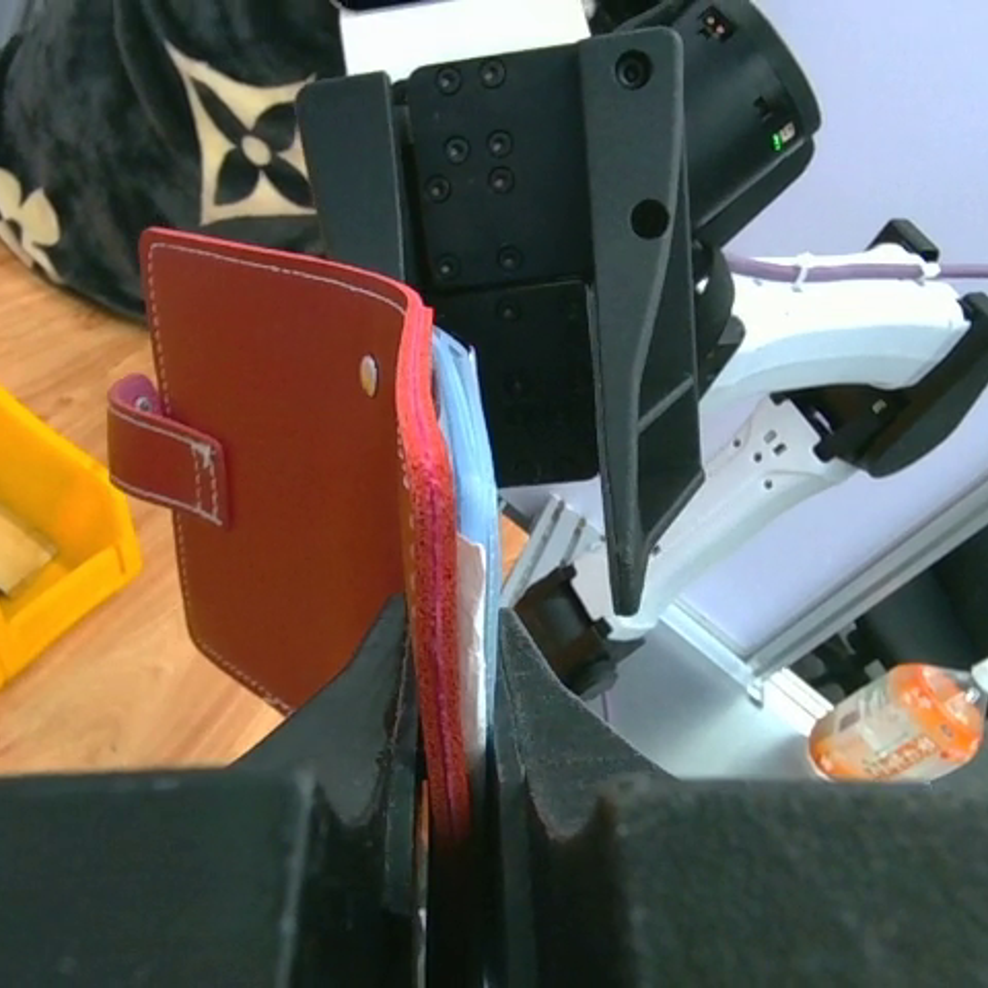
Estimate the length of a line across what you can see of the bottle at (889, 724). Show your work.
Real span ~ 16.0 cm
Opposite edges: (814, 730), (984, 718)
Span in pixels = sqrt((984 - 814)**2 + (730 - 718)**2) = 170 px
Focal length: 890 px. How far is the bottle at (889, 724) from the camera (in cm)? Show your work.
Depth = focal length * real span / span in pixels = 890 * 16.0 / 170 = 83.8 cm
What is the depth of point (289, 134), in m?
0.653
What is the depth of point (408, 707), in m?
0.097
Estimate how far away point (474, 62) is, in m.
0.193
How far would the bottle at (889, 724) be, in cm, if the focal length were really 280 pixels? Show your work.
Depth = focal length * real span / span in pixels = 280 * 16.0 / 170 = 26.4 cm
